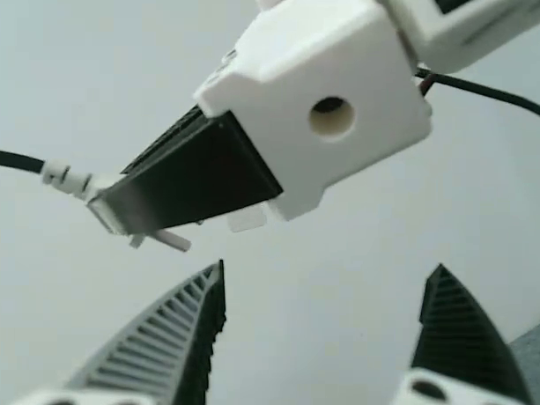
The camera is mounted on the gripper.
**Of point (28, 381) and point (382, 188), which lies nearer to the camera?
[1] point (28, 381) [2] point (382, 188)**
[1]

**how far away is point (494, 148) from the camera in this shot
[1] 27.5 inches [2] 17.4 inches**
[1]

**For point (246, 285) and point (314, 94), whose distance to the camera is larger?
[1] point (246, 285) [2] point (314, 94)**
[1]

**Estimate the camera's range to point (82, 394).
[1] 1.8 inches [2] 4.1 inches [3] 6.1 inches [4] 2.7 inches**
[4]

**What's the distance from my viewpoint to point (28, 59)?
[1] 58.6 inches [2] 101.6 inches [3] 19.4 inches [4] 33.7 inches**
[3]

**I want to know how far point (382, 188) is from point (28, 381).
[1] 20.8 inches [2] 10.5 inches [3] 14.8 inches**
[1]

